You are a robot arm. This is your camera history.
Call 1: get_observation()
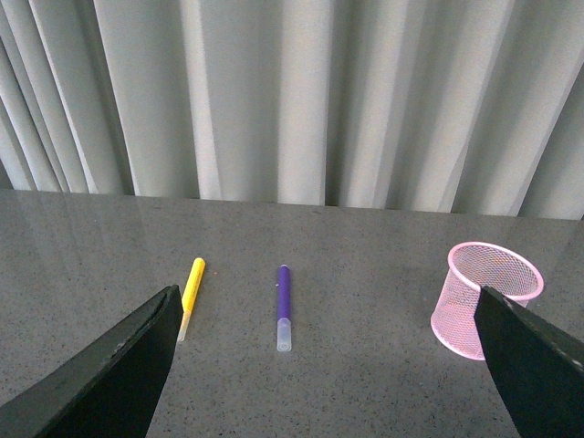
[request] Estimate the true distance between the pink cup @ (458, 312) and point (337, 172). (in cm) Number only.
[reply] 36.3
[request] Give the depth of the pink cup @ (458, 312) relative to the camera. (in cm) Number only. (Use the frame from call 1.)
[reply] 37.7
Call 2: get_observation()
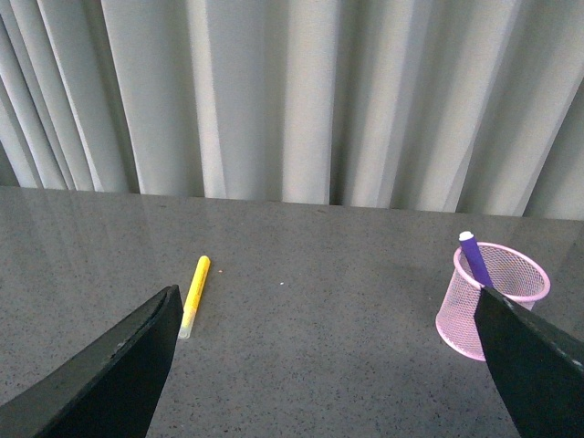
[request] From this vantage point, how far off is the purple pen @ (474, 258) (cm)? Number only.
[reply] 38.0
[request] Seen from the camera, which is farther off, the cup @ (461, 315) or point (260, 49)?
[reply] point (260, 49)
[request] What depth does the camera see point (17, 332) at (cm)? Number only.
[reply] 39.4
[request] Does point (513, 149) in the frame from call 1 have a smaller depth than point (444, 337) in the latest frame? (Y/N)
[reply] N
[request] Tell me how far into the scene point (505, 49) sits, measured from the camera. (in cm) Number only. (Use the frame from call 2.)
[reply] 51.7
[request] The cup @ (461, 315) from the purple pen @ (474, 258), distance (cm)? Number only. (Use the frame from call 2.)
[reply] 6.1
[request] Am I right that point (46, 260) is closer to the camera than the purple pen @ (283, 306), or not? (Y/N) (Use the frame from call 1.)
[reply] N
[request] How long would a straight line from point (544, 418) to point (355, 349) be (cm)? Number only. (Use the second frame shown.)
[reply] 33.1
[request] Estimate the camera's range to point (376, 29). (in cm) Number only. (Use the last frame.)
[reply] 52.3
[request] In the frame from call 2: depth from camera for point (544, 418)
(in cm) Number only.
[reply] 7.6
